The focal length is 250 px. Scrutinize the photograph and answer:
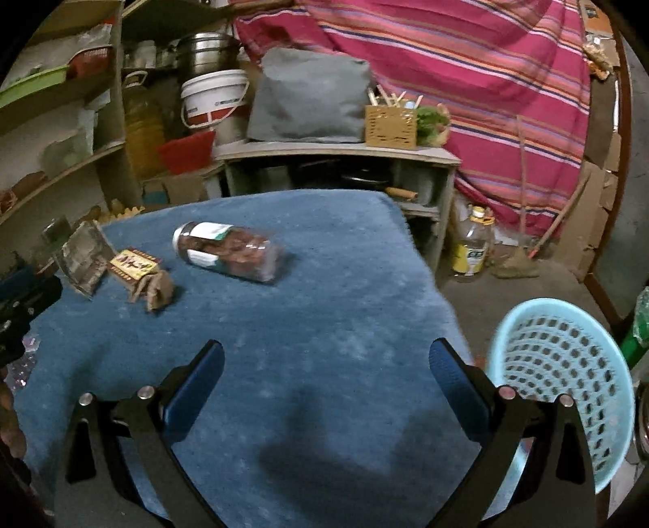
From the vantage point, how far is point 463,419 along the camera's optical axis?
6.8cm

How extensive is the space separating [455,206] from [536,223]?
1.959 ft

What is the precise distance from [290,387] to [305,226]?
247 mm

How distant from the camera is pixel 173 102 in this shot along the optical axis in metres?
0.804

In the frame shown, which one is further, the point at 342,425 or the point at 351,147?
the point at 351,147

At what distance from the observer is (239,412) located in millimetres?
152

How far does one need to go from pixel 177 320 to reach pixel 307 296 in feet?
0.471

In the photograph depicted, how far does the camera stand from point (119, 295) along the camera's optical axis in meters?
0.259

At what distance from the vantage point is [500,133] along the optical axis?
85.7 centimetres

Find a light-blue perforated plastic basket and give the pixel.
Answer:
[564,365]

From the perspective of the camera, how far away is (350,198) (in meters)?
0.437

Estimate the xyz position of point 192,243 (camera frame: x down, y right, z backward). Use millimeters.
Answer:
(-28, -164, -276)

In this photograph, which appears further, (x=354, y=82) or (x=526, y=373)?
(x=354, y=82)

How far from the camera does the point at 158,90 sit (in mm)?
700

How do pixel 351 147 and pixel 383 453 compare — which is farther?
pixel 351 147

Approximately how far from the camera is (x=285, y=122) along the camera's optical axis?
779 mm

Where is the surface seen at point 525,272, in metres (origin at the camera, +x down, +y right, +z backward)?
(0.033, 1.050, -1.003)

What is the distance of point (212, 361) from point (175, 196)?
822 mm
